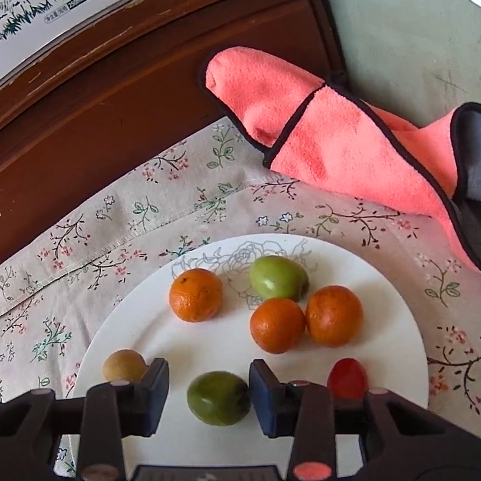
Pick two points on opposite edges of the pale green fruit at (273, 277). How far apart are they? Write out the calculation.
Physical span ≈ 3.5 cm
Opposite edges: (249, 276), (308, 280)
Span in pixels = √((308 - 249)² + (280 - 276)²) = 59 px
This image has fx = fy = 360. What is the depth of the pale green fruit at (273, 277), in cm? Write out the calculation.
Distance from the camera = focal length · physical span / span in pixels = 360 · 3.5 / 59 = 21.4 cm
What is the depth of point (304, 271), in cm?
19.8
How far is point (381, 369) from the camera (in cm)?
15.8
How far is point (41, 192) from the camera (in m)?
0.32
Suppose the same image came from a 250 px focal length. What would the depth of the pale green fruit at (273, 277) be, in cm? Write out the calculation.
Distance from the camera = focal length · physical span / span in pixels = 250 · 3.5 / 59 = 14.8 cm
